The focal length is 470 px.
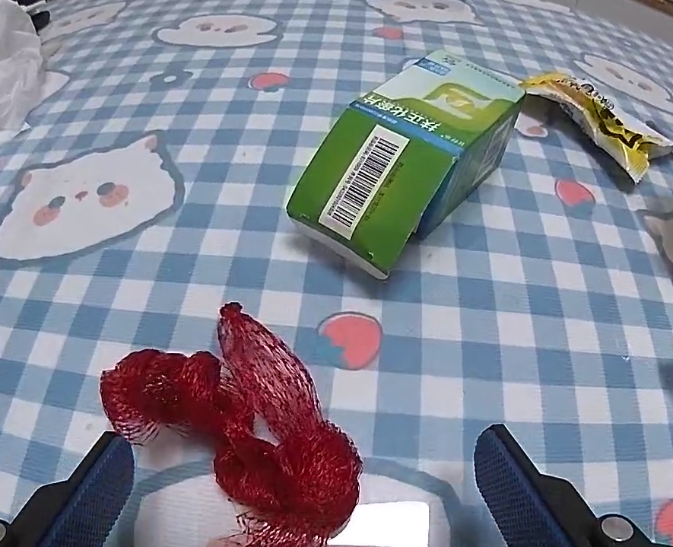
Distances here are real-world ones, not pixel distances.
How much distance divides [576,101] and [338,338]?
20.8cm

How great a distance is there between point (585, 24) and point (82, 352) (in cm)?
52.8

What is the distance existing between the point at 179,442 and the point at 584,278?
0.173 metres

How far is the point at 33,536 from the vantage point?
59 mm

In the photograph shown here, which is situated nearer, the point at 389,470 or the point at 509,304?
the point at 389,470

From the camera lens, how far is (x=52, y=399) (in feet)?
0.468

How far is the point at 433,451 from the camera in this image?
13.9 cm

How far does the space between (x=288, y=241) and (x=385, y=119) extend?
63 mm

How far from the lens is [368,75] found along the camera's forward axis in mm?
278

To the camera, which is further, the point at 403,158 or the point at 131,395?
the point at 403,158

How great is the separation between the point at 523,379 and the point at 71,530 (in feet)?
0.479

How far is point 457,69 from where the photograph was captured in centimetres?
19.2

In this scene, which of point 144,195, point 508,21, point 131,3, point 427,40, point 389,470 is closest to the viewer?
point 389,470

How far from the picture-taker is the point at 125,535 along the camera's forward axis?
0.117m

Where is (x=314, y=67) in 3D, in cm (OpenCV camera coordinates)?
(-1.3, -13.5, 28.4)

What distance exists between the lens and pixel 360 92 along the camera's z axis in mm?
264

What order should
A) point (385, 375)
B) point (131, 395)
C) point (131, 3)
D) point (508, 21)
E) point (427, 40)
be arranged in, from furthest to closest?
point (131, 3), point (508, 21), point (427, 40), point (385, 375), point (131, 395)

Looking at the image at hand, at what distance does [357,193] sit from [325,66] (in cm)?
16.3

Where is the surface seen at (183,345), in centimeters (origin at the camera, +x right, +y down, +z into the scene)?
(-5.4, 2.5, 16.0)

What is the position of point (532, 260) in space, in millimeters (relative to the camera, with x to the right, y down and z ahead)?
(84, -7, 188)

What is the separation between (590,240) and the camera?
0.648ft

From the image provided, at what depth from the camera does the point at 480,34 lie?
337mm

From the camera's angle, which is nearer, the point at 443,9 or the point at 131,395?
the point at 131,395
